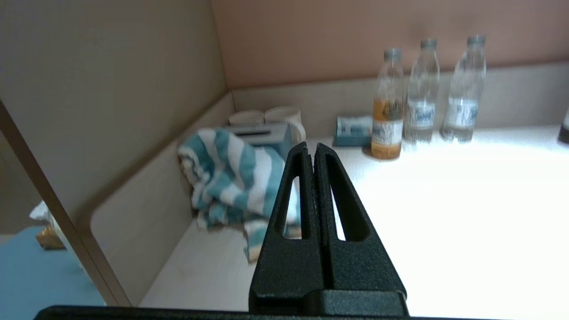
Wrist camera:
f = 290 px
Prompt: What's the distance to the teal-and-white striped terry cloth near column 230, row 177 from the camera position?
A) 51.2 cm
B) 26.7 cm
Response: A)

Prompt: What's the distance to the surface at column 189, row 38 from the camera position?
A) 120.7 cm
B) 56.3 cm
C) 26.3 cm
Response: B)

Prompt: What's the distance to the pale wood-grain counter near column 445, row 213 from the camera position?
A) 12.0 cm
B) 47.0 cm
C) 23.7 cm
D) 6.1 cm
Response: B)

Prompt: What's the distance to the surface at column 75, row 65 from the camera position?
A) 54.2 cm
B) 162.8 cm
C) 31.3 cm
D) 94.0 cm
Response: C)

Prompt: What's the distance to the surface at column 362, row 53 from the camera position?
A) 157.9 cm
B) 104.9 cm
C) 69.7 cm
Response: C)

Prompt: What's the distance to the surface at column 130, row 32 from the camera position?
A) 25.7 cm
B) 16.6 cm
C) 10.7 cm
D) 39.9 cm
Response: D)

